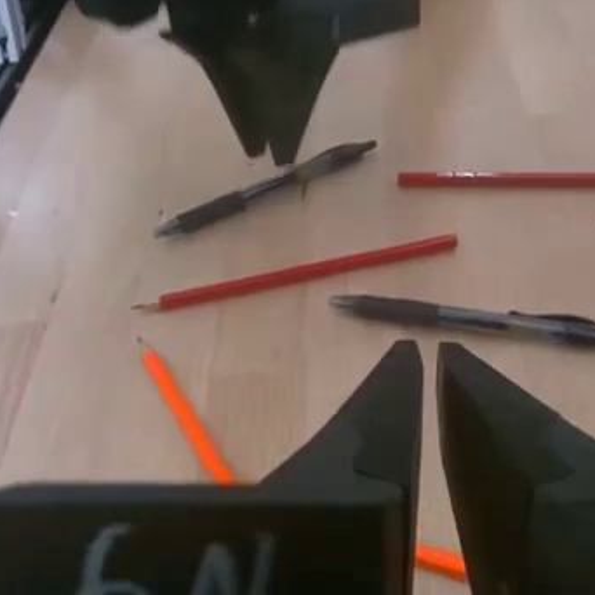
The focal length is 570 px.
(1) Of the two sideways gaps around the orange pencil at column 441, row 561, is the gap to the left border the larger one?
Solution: yes
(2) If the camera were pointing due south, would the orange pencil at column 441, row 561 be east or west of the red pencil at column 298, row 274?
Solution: west
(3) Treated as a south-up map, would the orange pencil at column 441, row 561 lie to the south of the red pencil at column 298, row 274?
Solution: no
